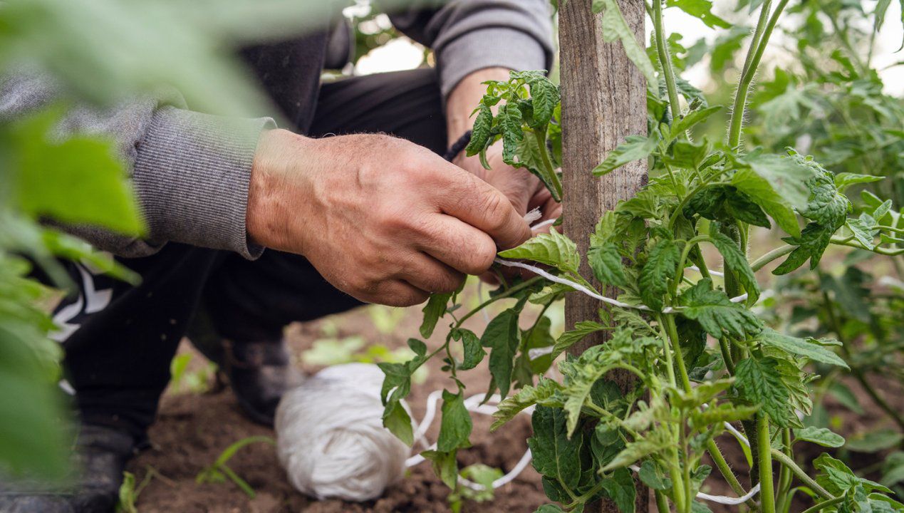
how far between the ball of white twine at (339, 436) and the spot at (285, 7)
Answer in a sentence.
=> Measured in 3D, the distance from the ball of white twine at (339, 436) to the spot at (285, 7) is 56.8 centimeters.
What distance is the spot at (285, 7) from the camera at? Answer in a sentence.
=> The image puts the spot at (285, 7) at a depth of 30.8 centimeters.
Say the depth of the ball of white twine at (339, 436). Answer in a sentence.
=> The distance between the lens and the ball of white twine at (339, 436) is 82.3 centimeters.
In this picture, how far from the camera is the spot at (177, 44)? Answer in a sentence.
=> The spot at (177, 44) has a depth from the camera of 30.7 centimeters.
